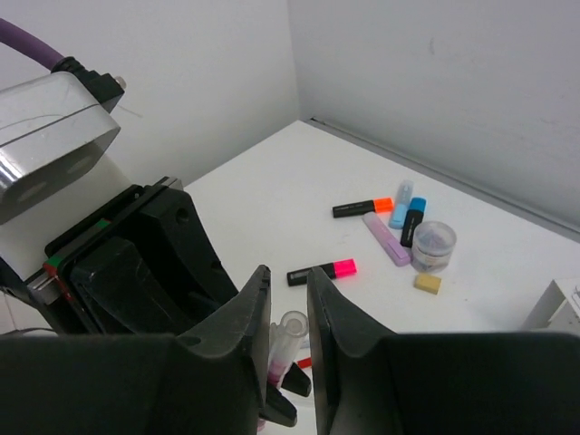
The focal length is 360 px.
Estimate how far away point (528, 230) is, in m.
0.566
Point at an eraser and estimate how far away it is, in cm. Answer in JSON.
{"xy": [428, 283], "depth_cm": 50.5}
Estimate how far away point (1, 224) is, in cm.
11.9
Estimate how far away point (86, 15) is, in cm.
58.3
